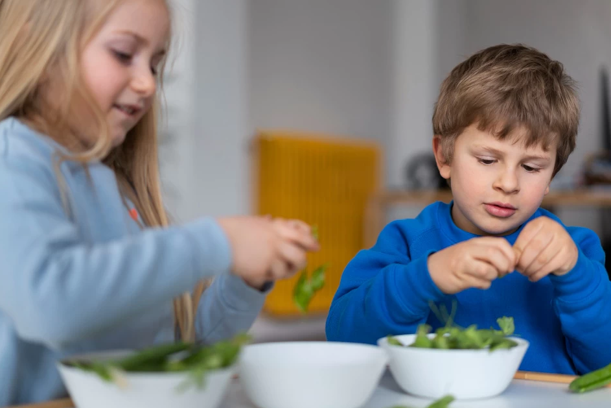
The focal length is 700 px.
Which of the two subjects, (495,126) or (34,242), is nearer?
(34,242)

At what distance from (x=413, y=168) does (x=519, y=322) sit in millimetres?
2849

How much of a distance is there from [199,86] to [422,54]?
1.74 metres

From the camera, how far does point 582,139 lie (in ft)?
13.8

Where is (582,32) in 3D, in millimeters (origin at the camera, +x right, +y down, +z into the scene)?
(1754, -1086, 4411)

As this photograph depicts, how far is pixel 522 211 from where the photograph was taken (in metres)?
0.99

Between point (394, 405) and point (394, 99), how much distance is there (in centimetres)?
377

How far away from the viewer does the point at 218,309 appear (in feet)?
2.91

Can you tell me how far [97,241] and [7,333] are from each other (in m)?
0.14

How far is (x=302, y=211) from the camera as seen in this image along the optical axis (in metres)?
3.63

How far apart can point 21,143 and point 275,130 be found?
2.98 metres

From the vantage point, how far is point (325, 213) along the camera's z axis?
149 inches

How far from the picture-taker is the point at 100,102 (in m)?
0.78

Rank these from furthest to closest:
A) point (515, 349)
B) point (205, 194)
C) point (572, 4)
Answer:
point (572, 4) → point (205, 194) → point (515, 349)

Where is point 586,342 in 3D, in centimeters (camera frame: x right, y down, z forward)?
(36, 18, 90)

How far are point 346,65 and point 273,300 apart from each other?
4.69 feet

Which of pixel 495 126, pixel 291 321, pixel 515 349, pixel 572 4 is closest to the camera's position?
pixel 515 349

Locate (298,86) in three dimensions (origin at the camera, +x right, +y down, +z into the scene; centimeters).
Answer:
(-4, -63, 377)

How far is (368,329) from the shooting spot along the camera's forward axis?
898 millimetres

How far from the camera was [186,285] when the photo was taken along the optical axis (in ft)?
1.95

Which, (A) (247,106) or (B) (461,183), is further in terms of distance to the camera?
(A) (247,106)

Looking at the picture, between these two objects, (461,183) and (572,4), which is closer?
(461,183)

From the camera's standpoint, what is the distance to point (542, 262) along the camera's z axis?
31.2 inches
